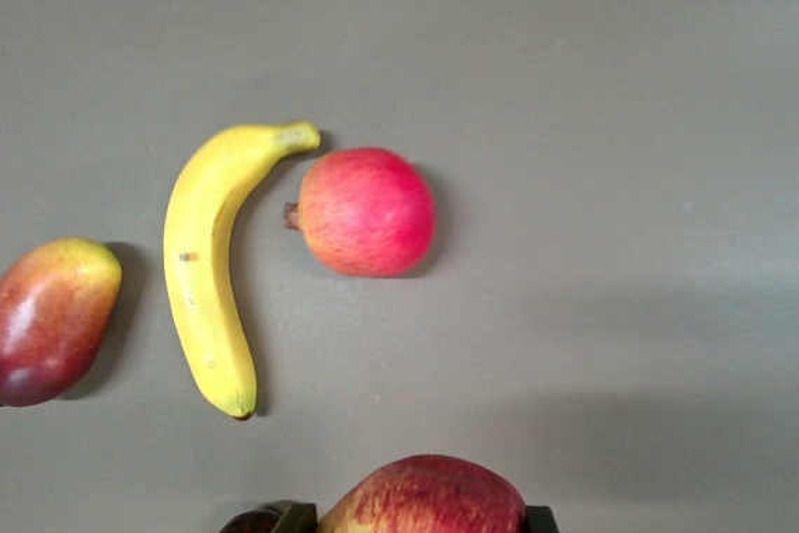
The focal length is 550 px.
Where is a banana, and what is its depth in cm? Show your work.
Position in the image: (226, 169)
Edge pixels: (194, 377), (255, 125)
Size in the image = √((255 − 194)² + (377 − 125)²) = 259 px
Real size ≈ 15.8 cm
Distance = focal length × real size / size in the image = 550 × 15.8 / 259 = 33.6 cm
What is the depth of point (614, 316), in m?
0.346
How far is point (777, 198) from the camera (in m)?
0.332
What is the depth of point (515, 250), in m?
0.348
